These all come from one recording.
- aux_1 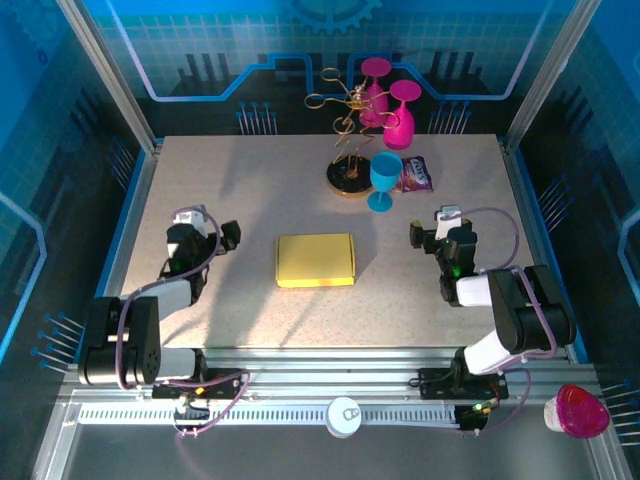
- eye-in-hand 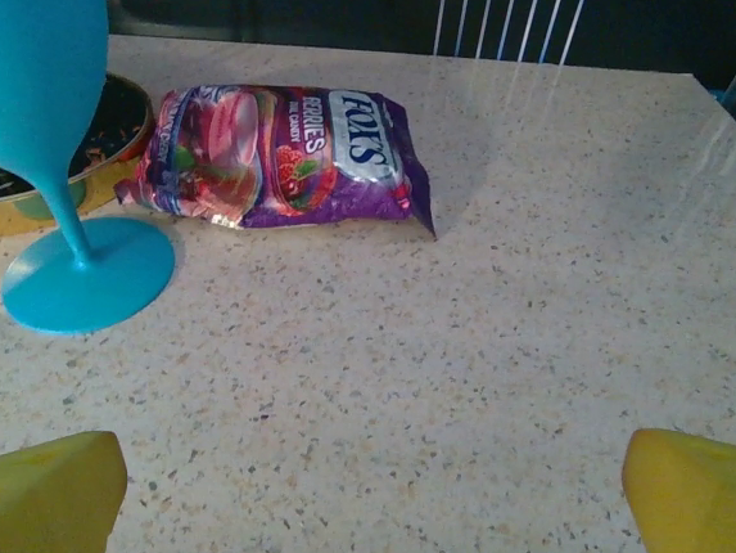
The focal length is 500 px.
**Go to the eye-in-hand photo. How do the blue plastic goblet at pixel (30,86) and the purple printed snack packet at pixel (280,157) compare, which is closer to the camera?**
The blue plastic goblet

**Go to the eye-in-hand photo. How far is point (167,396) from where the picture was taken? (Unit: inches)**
Around 7.6 inches

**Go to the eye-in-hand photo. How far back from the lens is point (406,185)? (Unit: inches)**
Around 10.3 inches

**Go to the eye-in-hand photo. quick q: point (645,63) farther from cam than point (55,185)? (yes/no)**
Yes

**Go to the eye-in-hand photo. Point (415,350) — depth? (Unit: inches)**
Around 8.5 inches

